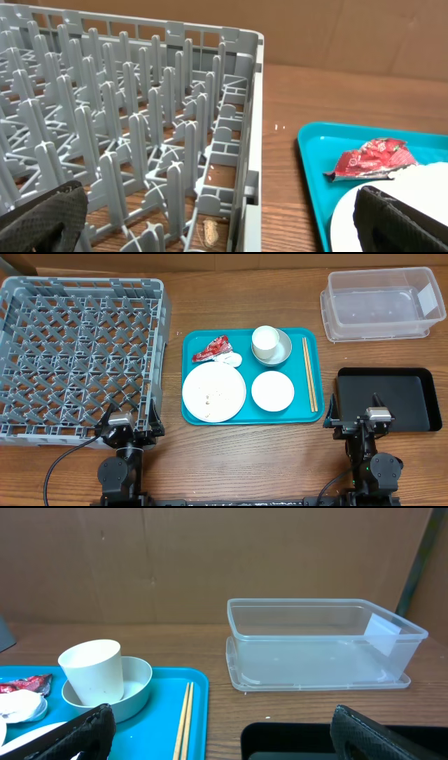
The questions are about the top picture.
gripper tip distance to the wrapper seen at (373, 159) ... 30.4 centimeters
